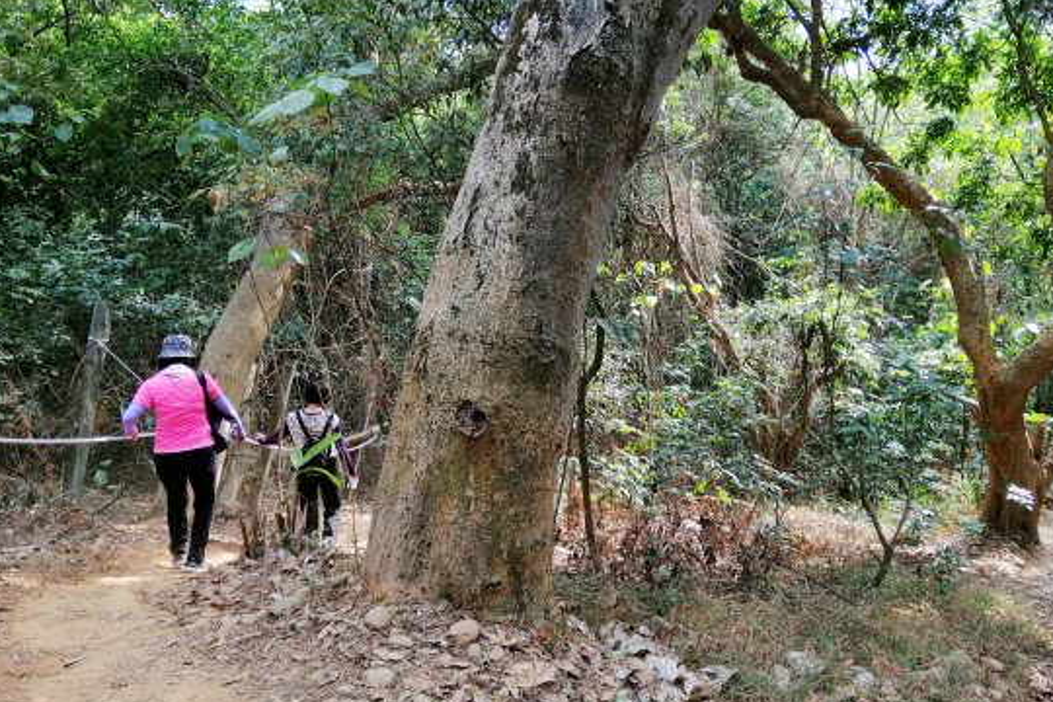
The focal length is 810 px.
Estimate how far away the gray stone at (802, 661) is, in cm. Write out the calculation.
Edge pixels: (784, 661), (822, 661)
Real size ≈ 20.1 cm
Apparent size = 822 − 784 = 38 px
Distance = focal length × real size ÷ apparent size = 810 × 20.1 ÷ 38 = 428.4 cm
